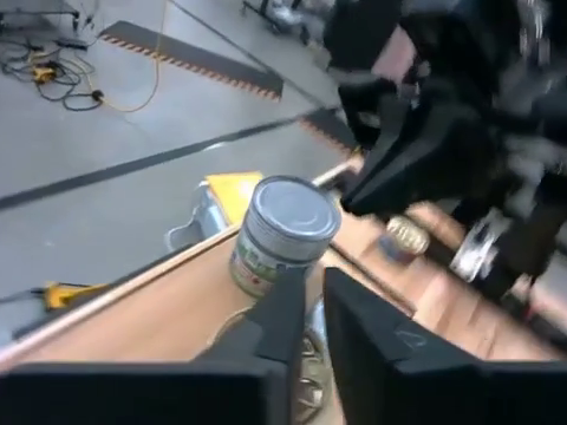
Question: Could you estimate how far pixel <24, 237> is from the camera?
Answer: Approx. 1.458 meters.

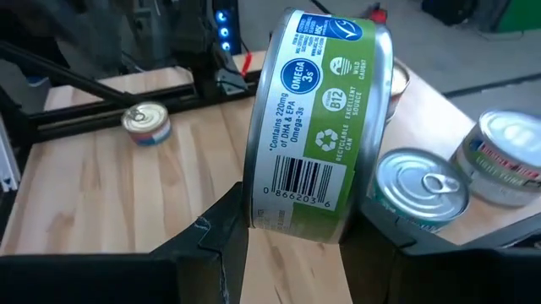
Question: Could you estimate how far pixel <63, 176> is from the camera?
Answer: Approx. 0.483 meters.

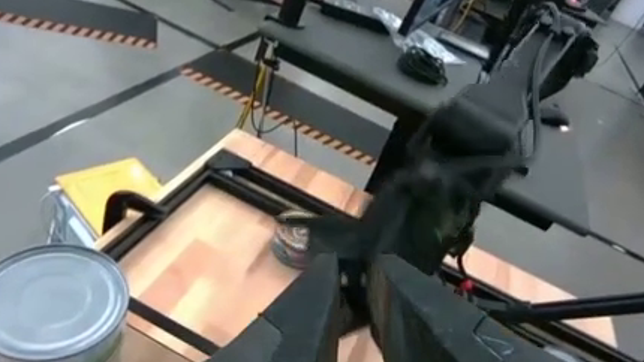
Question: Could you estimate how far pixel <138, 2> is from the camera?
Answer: Approx. 3.314 meters.

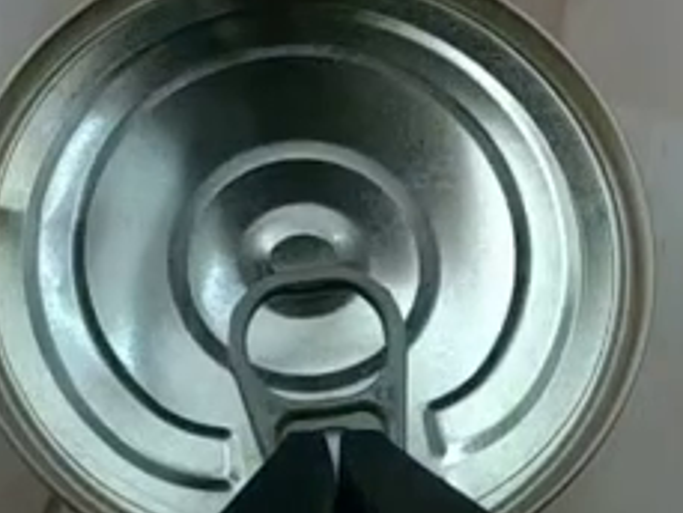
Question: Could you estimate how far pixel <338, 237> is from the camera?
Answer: Approx. 0.121 meters.

